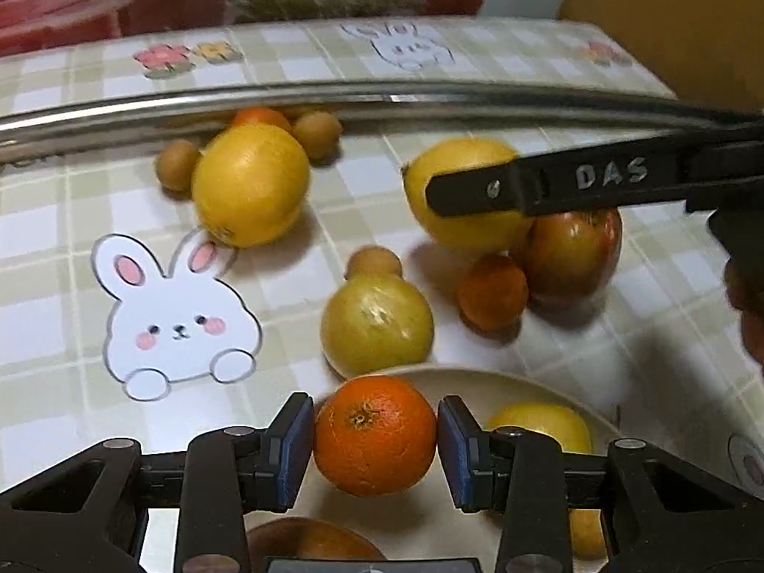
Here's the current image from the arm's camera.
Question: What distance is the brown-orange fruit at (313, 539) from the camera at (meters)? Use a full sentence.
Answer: The estimated depth of the brown-orange fruit at (313, 539) from the camera is 0.134 meters.

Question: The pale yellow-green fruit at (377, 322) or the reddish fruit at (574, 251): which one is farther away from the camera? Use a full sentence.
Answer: In this photo, of the pale yellow-green fruit at (377, 322) and the reddish fruit at (574, 251), the more distant one is the reddish fruit.

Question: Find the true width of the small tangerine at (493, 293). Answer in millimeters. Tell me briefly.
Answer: Edge to edge, the small tangerine at (493, 293) spans 37 millimeters.

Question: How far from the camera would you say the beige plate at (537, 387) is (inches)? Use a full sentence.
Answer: The distance between the lens and the beige plate at (537, 387) is 8.5 inches.

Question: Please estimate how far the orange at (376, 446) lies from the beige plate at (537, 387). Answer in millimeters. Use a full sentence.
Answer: Measured point to point, the orange at (376, 446) and the beige plate at (537, 387) are 111 millimeters apart.

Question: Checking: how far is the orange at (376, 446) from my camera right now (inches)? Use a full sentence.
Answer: From the viewpoint of this photo, the orange at (376, 446) is 5.0 inches away.

